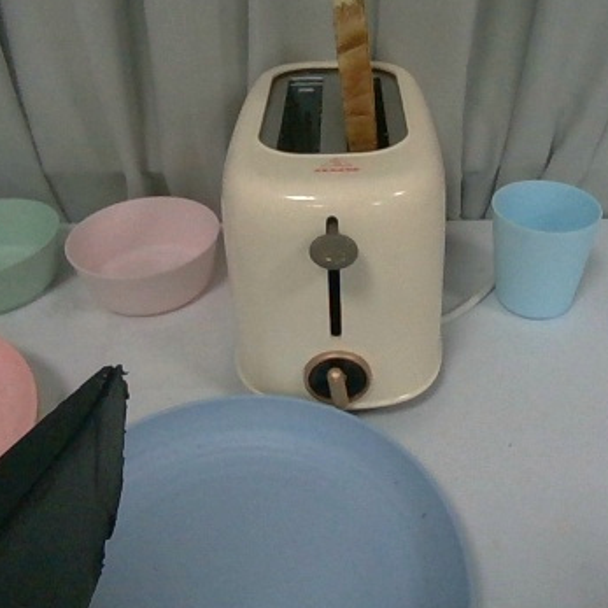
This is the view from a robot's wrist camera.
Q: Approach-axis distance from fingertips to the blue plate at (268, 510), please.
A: 0.165 metres or so.
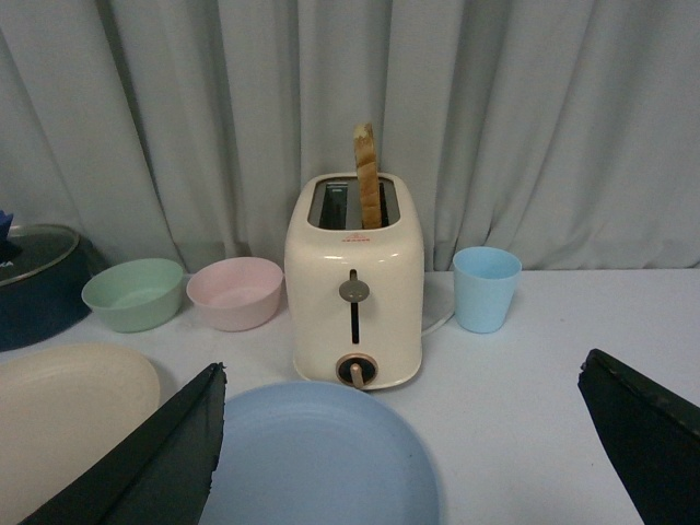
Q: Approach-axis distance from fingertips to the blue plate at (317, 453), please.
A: 0.165 metres or so.
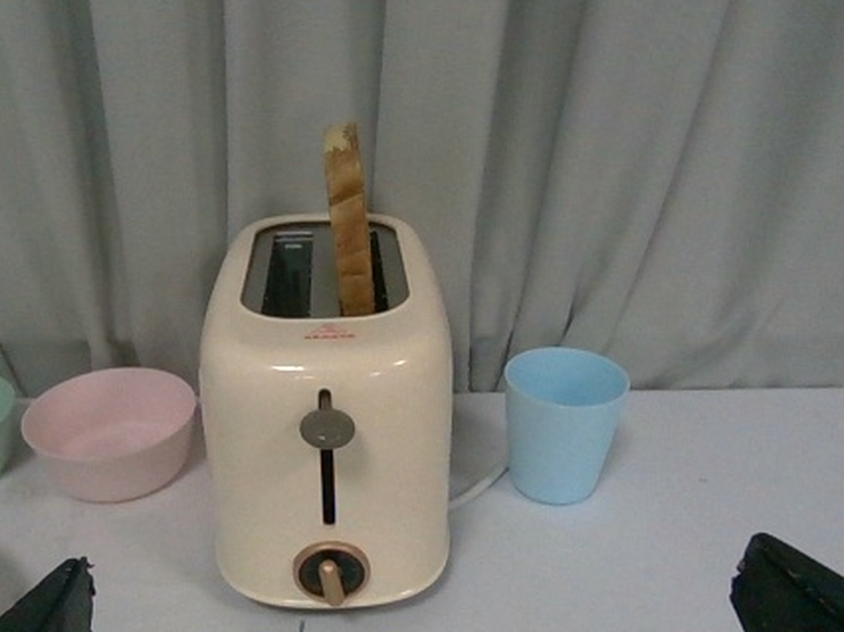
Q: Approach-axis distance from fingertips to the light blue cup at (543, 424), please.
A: 0.325 metres or so.
